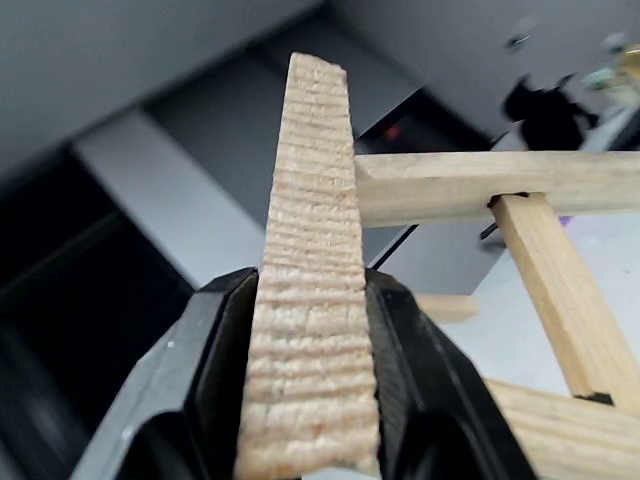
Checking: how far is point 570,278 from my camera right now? Roughly 12.7 centimeters from the viewpoint.
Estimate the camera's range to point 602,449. I'd say 8.0 centimeters.
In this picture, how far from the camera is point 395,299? Looks like 7.0 centimeters.
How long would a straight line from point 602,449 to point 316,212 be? About 10.2 centimeters apart.
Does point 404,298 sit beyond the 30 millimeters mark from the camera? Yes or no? yes
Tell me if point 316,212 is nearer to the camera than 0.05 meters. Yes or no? no
